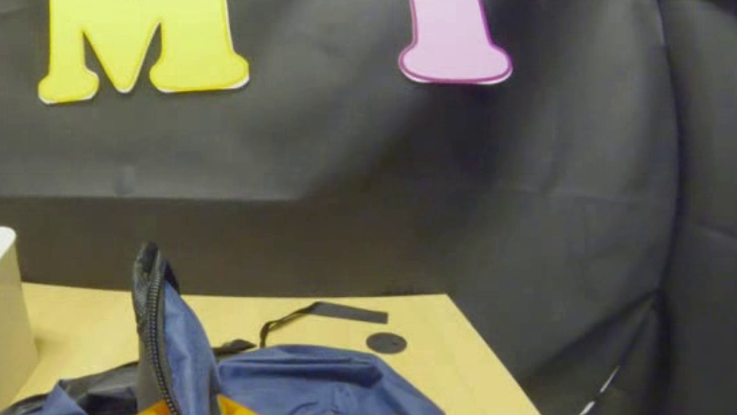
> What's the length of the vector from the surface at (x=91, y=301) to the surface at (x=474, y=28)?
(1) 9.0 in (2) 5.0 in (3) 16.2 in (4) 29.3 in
(4)
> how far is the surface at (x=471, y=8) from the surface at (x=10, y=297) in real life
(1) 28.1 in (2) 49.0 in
(1)
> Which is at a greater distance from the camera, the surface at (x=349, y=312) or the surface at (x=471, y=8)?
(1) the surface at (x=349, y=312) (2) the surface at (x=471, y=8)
(1)
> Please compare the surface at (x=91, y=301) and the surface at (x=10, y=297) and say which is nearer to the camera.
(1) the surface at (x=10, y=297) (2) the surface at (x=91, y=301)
(1)
